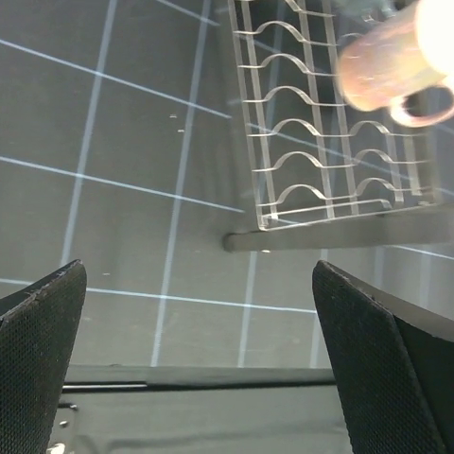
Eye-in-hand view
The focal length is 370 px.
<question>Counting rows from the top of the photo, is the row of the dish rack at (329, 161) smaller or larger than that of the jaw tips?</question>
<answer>The row number is smaller for the dish rack at (329, 161).</answer>
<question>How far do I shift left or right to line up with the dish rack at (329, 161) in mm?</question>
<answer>Approximately 154mm right.</answer>
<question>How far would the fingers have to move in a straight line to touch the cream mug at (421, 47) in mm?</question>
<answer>My estimate: 356mm.</answer>
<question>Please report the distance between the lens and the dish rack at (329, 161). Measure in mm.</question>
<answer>449mm or so.</answer>
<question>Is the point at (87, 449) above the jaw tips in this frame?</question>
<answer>No.</answer>
